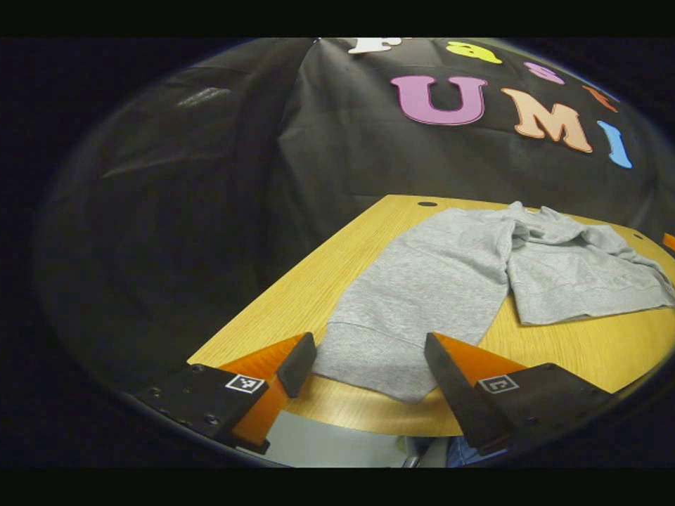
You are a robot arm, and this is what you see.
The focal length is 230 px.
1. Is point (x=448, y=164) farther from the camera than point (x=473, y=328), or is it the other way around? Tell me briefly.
Point (x=448, y=164), it's more distant.
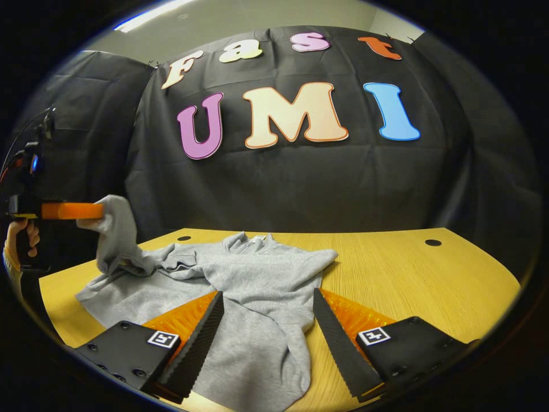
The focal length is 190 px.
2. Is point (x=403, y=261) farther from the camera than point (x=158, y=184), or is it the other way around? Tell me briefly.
Point (x=158, y=184), it's more distant.
